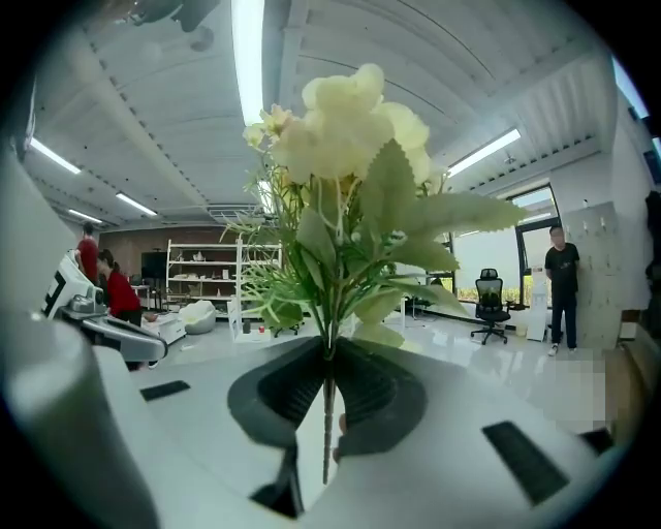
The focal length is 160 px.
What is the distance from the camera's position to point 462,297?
299.0 cm

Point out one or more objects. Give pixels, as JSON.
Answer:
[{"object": "blooms", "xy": [347, 133]}]

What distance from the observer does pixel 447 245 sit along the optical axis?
339.0 centimetres

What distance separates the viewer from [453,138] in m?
1.25

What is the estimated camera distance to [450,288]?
327.9cm

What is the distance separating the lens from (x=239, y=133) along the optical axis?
1418 mm

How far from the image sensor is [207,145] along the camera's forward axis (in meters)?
1.45
